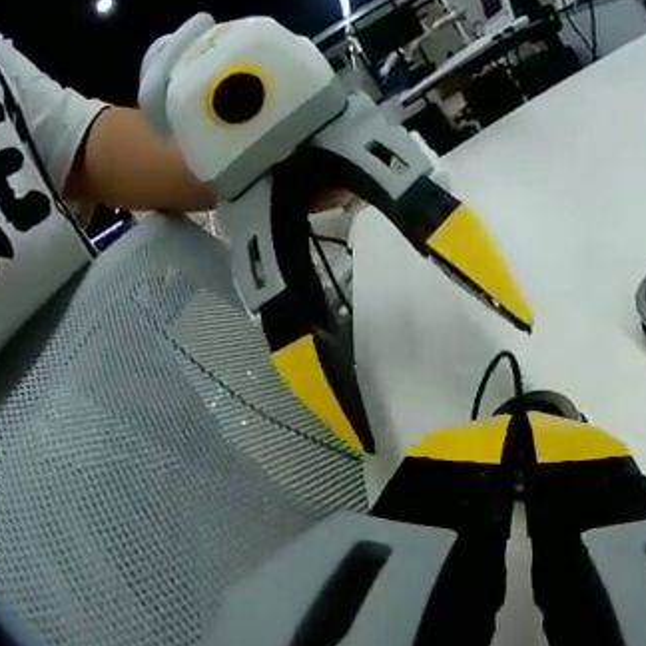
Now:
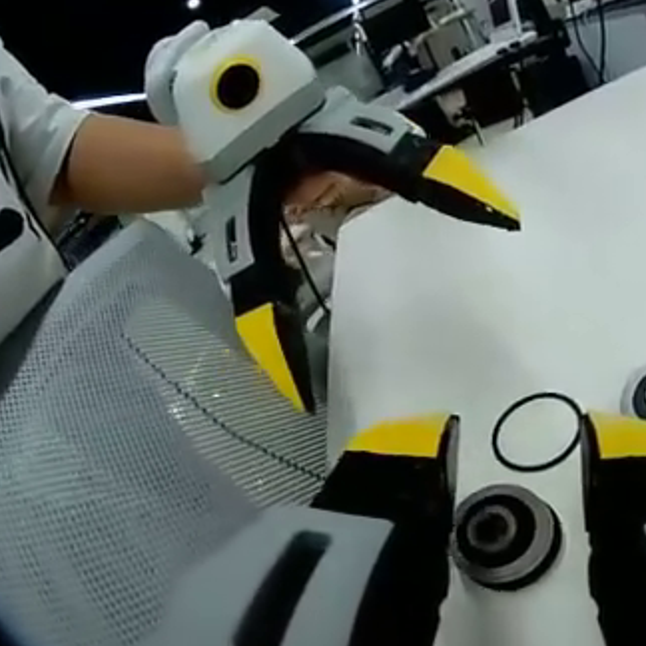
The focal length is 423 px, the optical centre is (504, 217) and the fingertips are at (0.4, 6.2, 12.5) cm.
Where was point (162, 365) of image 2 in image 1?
[189, 348]
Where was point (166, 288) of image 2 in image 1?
[192, 274]
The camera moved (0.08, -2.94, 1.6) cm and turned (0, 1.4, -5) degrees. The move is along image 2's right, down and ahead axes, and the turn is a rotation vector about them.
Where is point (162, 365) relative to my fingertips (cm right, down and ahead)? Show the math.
Match in image 1: (189, 348)
Lens distortion: too large to triangulate
Depth ~ 17.4 cm
Right of the camera ~ -19.9 cm
Down from the camera ~ 8.6 cm
From the fingertips = (right, down, depth) - fingertips = (-19.9, 8.6, 17.4) - (0.4, 6.2, 12.5) = (-20.3, 2.4, 4.9) cm
Would closing now pinch that exact spot? no
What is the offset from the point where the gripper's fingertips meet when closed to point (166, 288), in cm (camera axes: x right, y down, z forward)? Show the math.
Match in image 1: (192, 274)
Lens distortion: too large to triangulate
Depth ~ 21.7 cm
Right of the camera ~ -23.1 cm
Down from the camera ~ 4.8 cm
From the fingertips = (right, down, depth) - fingertips = (-23.1, 4.8, 21.7) - (0.4, 6.2, 12.5) = (-23.5, -1.4, 9.2) cm
Would closing now pinch that exact spot? no
